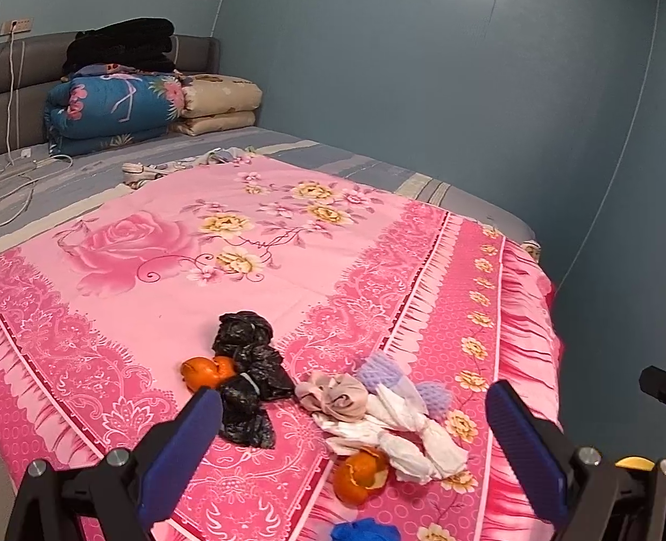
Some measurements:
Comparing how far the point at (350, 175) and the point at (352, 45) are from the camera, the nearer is the point at (350, 175).
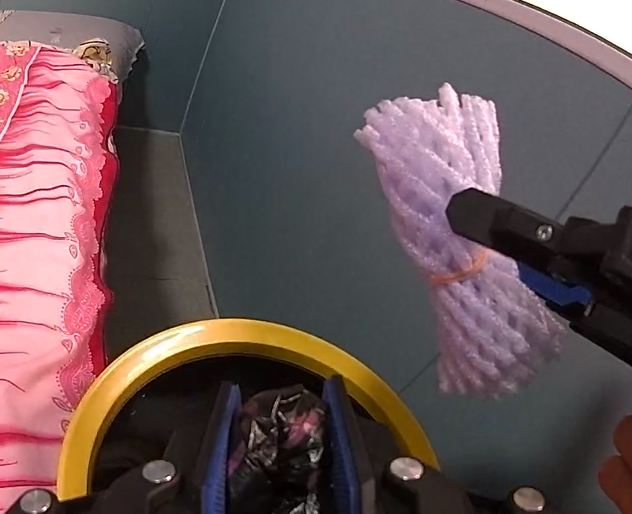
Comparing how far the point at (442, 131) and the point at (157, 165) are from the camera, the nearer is the point at (442, 131).
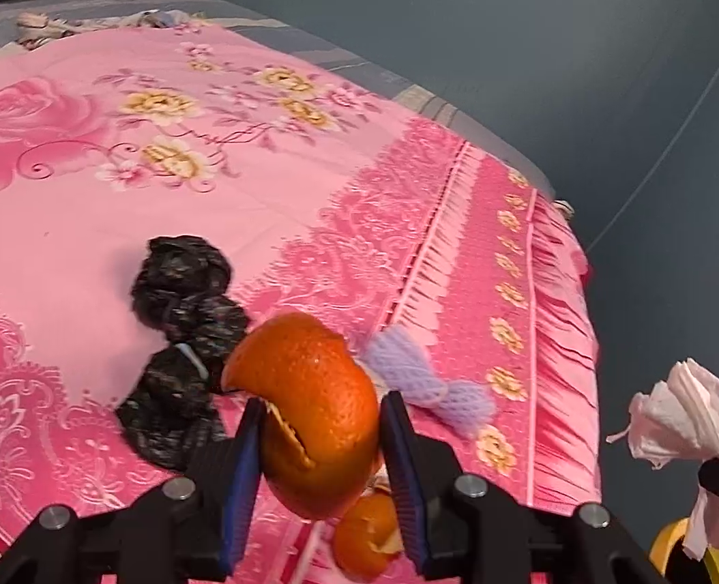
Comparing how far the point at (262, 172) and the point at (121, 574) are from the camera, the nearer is the point at (121, 574).
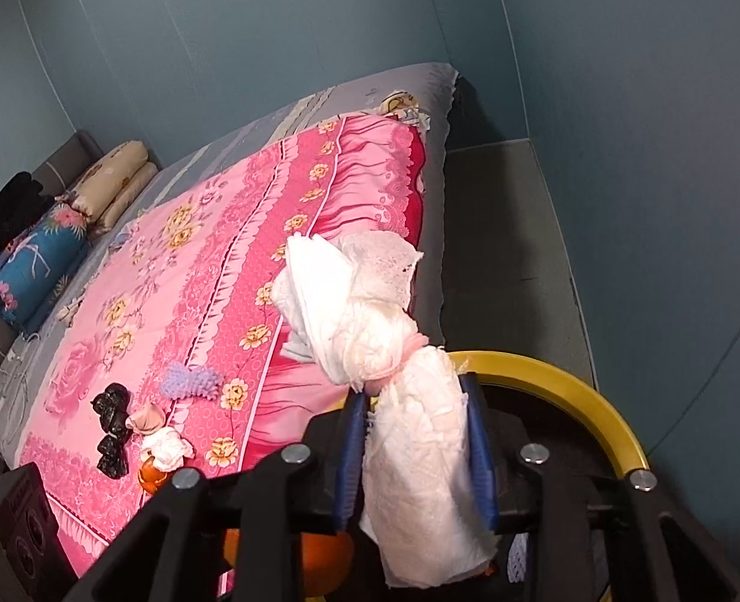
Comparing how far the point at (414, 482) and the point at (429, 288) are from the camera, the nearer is the point at (414, 482).
